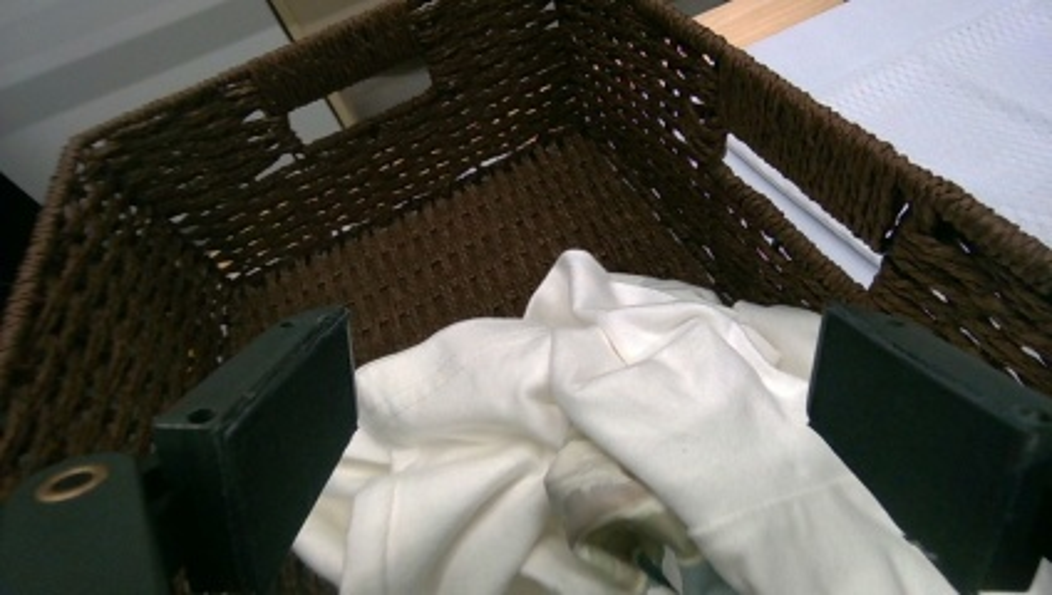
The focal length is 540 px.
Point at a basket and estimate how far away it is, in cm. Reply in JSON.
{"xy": [410, 199], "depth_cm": 33.8}
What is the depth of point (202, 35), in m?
1.062
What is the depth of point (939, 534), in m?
0.070
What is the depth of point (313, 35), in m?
0.269
